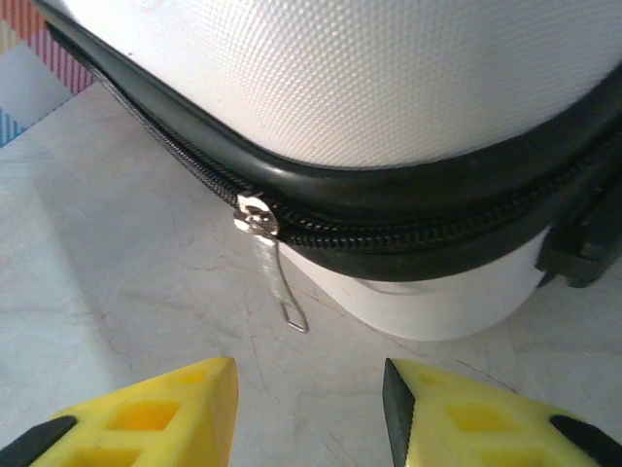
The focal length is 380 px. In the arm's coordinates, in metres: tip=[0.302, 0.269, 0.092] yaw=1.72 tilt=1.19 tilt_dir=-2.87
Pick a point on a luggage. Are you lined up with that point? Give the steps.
Luggage: at (369, 78)
Where the gripper would land if lowered vertically: (374, 447)
Error right in the picture ≈ 0.028 m
Error up in the picture ≈ 0.024 m
Picture right, in the arm's axes = (cos(yaw), sin(yaw)) = (cos(1.72), sin(1.72)) = (-0.149, 0.989)
Picture up, in the arm's axes = (-sin(yaw), cos(yaw)) = (-0.989, -0.149)
Move = error right × picture right + error up × picture up = 0.028 × (-0.149, 0.989) + 0.024 × (-0.989, -0.149) = (-0.028, 0.024) m
Goal = tip + move = (0.302, 0.269) + (-0.028, 0.024) = (0.274, 0.293) m
Length of the move = √((-0.028)² + 0.024²) = 0.037 m
Lined up (within 0.02 m)? 0.037 ≥ 0.02, so no
